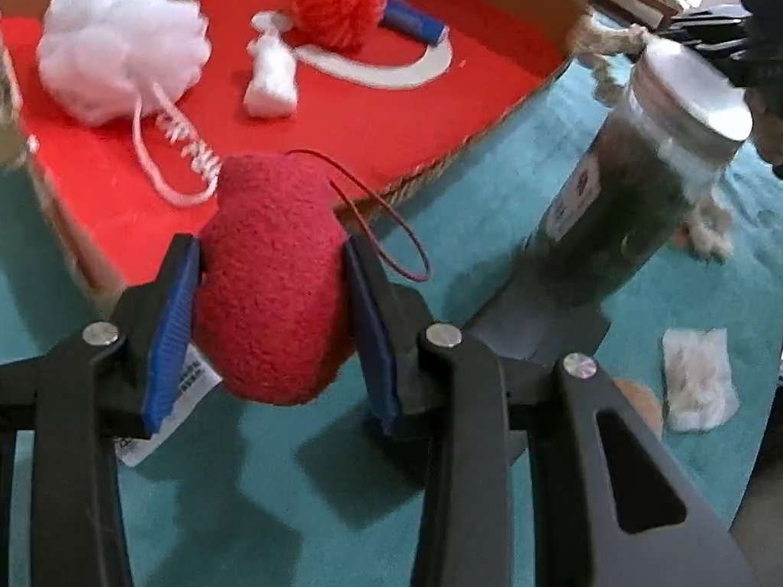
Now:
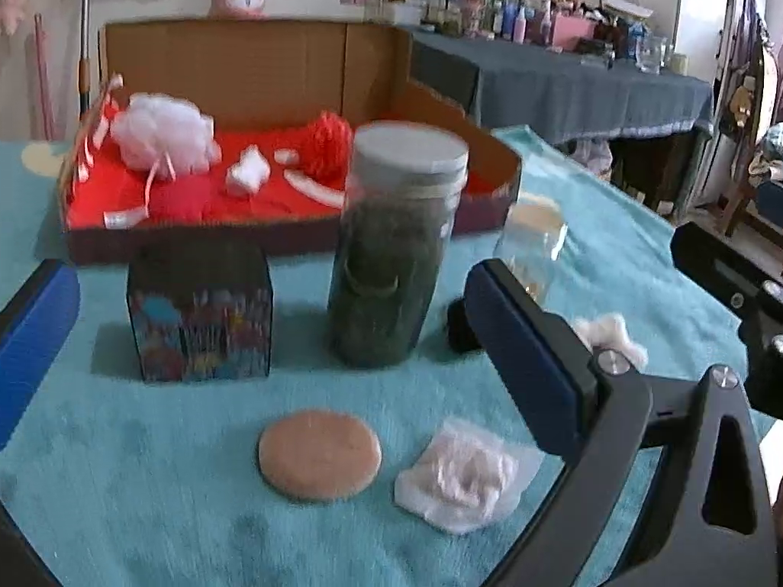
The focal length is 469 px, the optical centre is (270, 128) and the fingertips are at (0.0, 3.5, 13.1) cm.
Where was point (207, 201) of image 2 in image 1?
[237, 138]
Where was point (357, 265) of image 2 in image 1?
[638, 237]
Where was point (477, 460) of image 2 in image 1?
[702, 360]
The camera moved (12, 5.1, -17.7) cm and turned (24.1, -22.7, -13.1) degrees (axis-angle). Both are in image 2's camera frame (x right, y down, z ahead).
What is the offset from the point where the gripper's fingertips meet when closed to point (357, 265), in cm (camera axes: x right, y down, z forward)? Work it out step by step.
Same point in image 1: (638, 237)
Lens distortion: too large to triangulate
Depth by eye ≈ 21.7 cm
Right of the camera ≈ 4.2 cm
Down from the camera ≈ 6.6 cm
Offset = (right, down, depth) - fingertips = (4.2, 6.6, 21.7) - (0.0, 3.5, 13.1) = (4.2, 3.1, 8.6) cm
Is that point where the fingertips would close? no
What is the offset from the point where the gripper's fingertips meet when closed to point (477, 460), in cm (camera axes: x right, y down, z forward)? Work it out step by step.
Same point in image 1: (702, 360)
Lens distortion: too large to triangulate
Depth by eye ≈ 15.8 cm
Right of the camera ≈ 9.4 cm
Down from the camera ≈ 15.1 cm
Offset = (right, down, depth) - fingertips = (9.4, 15.1, 15.8) - (0.0, 3.5, 13.1) = (9.4, 11.6, 2.7) cm
Is that point where the fingertips would close? no
